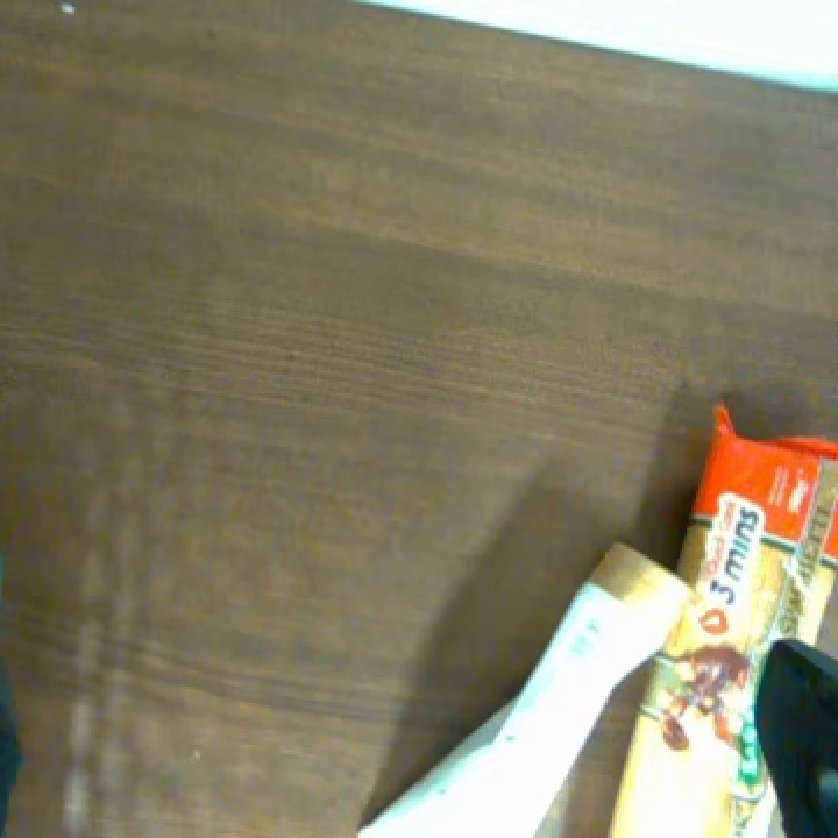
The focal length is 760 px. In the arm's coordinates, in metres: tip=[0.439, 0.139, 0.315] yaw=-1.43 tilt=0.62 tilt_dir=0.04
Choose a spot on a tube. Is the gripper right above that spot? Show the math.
Tube: pixel (485, 794)
Spot straight below the gripper: (343, 574)
Error right in the image ≈ 0.078 m
Error up in the image ≈ -0.115 m
Image right, in the arm's axes = (cos(yaw), sin(yaw)) = (cos(-1.43), sin(-1.43)) = (0.140, -0.990)
Image up, in the arm's axes = (-sin(yaw), cos(yaw)) = (0.990, 0.140)
Move = error right × image right + error up × image up = 0.078 × (0.140, -0.990) + (-0.115) × (0.990, 0.140) = (-0.103, -0.093) m
New position = tip + move = (0.439, 0.139) + (-0.103, -0.093) = (0.336, 0.046) m
Distance to move = √((-0.103)² + (-0.093)²) = 0.139 m
Lined up (within 0.02 m)? 0.139 ≥ 0.02, so no
